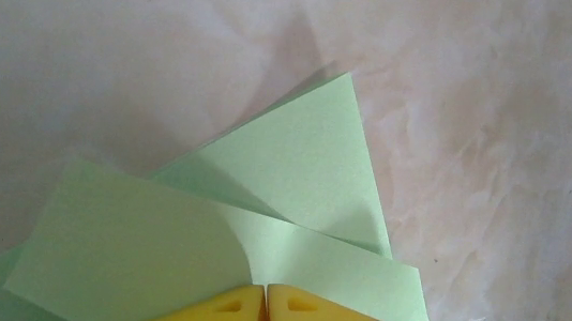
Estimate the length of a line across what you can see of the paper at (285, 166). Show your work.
True size ≈ 2.9 cm
Endpoints: (270, 215), (311, 89)
Size in the image = √((311 − 270)² + (215 − 89)²) = 133 px
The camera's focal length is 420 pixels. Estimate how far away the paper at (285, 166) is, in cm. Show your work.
Distance from the camera = focal length × true size / size in the image = 420 × 2.9 / 133 = 9.2 cm
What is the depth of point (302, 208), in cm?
9.8
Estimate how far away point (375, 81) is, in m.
0.11
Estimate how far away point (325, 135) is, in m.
0.10
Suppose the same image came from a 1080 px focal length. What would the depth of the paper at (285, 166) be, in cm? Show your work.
Distance from the camera = focal length × true size / size in the image = 1080 × 2.9 / 133 = 23.5 cm
